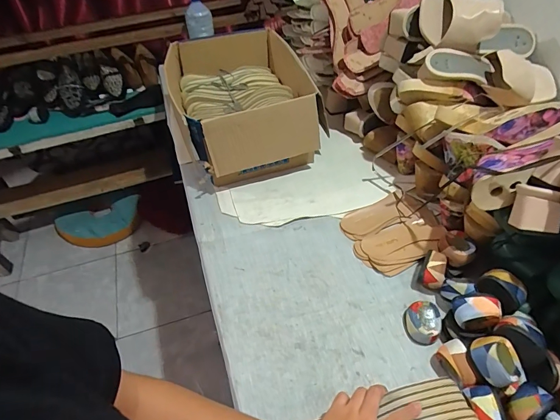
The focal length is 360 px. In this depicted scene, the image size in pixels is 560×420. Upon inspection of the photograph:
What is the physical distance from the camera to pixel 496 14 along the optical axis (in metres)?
0.575

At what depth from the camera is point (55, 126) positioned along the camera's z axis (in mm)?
1208

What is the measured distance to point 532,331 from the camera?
494mm

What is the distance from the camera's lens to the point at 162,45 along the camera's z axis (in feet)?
4.249

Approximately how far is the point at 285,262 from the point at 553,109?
1.695ft

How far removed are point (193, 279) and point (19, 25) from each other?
41.34 inches

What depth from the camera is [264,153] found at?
0.744 meters

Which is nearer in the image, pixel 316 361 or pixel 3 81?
pixel 316 361

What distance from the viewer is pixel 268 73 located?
0.937 m

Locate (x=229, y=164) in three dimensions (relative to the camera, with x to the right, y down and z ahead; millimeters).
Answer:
(-102, -93, 737)

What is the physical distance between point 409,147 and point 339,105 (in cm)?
27.2

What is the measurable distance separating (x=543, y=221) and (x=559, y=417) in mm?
246

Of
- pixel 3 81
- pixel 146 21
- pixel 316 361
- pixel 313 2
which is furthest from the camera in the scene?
pixel 146 21

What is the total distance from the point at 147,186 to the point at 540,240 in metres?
1.476

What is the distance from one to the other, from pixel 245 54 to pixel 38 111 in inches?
29.10

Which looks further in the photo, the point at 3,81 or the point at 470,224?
the point at 3,81

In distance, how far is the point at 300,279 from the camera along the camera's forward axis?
0.651m

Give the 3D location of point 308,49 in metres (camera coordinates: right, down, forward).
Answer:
(0.078, -0.434, 0.985)

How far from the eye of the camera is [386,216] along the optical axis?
0.725 m

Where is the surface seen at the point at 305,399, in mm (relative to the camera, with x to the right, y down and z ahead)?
(36, 270, 520)

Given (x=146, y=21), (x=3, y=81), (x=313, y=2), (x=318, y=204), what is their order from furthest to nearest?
(x=146, y=21) > (x=3, y=81) > (x=313, y=2) > (x=318, y=204)

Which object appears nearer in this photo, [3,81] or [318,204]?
[318,204]

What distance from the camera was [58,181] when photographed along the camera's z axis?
1.612 m
